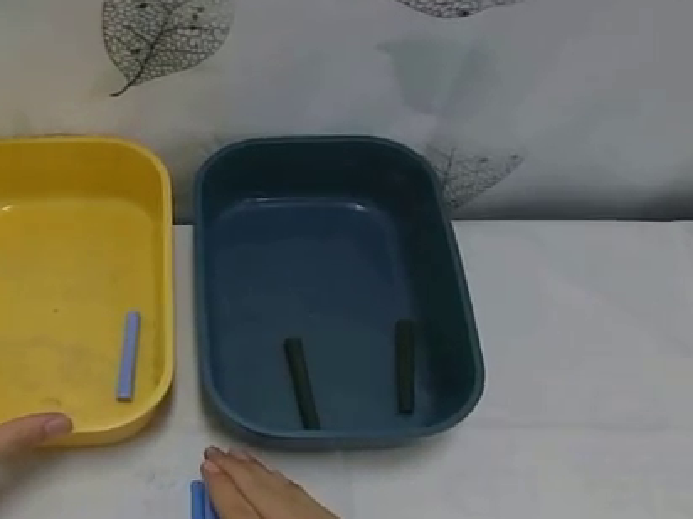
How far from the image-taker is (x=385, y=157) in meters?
0.638

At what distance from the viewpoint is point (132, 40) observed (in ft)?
1.549

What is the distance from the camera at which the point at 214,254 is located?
56.4 centimetres

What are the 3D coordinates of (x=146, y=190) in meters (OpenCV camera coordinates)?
(-0.139, -0.056, 0.554)

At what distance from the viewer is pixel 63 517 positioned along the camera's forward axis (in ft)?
1.480

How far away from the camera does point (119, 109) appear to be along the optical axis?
0.536 meters

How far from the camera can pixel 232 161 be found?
60.9cm

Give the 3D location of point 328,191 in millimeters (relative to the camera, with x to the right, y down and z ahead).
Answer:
(-15, -55, 614)

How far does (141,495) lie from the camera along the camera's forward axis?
1.536 ft

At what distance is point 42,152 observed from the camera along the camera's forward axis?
0.543m

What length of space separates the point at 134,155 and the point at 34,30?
12.5 centimetres

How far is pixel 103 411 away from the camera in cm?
49.2

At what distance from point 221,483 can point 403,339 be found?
19.5 centimetres

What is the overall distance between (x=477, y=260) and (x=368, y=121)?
0.141m

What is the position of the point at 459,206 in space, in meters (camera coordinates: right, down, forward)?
(0.081, -0.043, 0.646)
